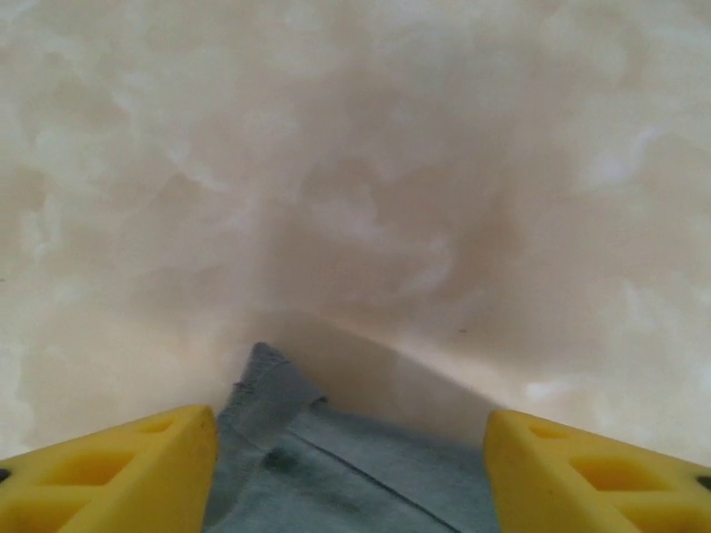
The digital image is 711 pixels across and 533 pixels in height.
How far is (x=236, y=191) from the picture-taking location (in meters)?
0.131

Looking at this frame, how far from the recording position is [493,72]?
12.9cm

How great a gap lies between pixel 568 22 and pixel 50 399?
0.192 metres

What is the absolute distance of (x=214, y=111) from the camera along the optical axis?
0.133 metres

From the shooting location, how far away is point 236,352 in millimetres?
128

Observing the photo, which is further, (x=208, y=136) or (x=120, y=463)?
(x=208, y=136)

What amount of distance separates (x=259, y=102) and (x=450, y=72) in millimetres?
58

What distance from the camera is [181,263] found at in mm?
131

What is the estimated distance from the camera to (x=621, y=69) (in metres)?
0.127

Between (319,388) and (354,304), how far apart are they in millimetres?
26

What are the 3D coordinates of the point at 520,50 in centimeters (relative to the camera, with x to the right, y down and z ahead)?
(5.1, -6.5, 12.9)

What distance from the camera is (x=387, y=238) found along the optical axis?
0.128 meters

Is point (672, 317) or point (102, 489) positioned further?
point (672, 317)

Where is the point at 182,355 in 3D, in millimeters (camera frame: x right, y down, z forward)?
(-49, 25, 129)

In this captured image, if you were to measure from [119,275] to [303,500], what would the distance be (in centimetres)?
8.4

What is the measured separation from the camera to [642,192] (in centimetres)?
12.5

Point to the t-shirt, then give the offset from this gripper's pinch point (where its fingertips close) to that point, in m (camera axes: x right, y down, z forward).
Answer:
(284, 450), offset (-0.018, 0.014, 0.023)
